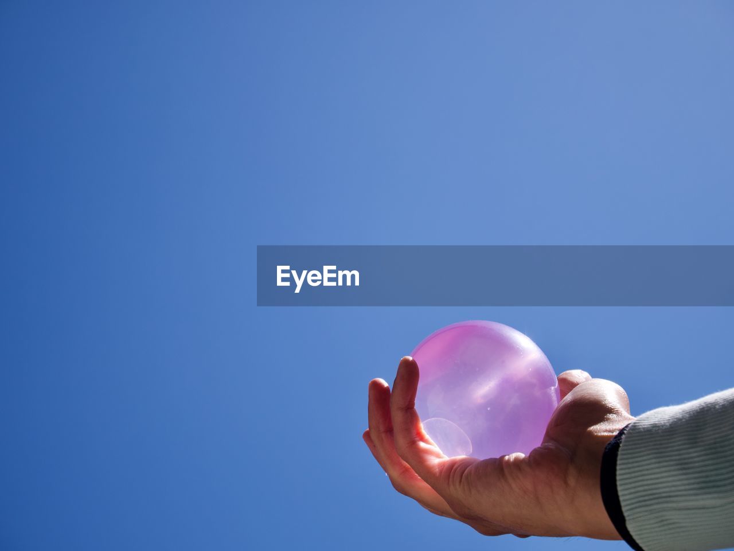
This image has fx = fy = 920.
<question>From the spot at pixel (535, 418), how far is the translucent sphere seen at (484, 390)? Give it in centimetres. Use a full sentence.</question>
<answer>The straight-line distance between the spot at pixel (535, 418) and the translucent sphere seen at (484, 390) is 2.8 centimetres.</answer>
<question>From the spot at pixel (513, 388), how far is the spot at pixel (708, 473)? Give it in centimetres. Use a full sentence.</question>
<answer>The straight-line distance between the spot at pixel (513, 388) and the spot at pixel (708, 473) is 13.1 centimetres.</answer>
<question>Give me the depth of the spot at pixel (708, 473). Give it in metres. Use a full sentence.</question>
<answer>The z-distance from the camera to the spot at pixel (708, 473) is 0.341 metres.</answer>
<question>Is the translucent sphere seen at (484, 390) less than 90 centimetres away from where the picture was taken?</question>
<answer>yes</answer>
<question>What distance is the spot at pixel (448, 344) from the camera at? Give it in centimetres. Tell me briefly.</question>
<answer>The depth of the spot at pixel (448, 344) is 47.2 centimetres.</answer>
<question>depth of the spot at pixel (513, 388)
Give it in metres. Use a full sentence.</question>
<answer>The distance from the camera to the spot at pixel (513, 388) is 0.459 metres.</answer>
